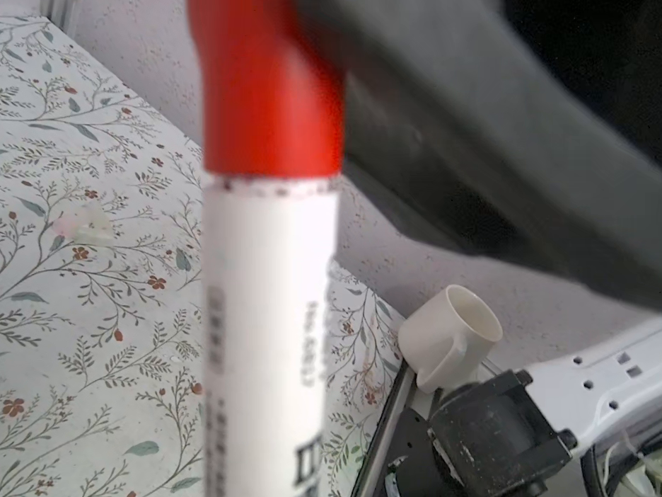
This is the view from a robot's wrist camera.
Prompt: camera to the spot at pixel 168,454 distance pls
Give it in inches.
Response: It's 13.1 inches away.

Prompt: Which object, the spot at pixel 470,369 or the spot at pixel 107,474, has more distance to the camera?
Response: The farther one is the spot at pixel 470,369.

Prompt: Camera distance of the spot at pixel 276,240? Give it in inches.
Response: Looks like 2.0 inches.

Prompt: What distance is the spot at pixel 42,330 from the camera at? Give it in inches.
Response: Estimated at 13.5 inches.

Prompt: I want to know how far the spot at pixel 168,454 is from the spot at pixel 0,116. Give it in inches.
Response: It comes to 15.9 inches.

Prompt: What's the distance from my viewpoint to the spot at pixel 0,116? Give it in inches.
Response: The depth is 19.3 inches.

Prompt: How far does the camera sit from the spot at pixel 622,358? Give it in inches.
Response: Estimated at 14.4 inches.

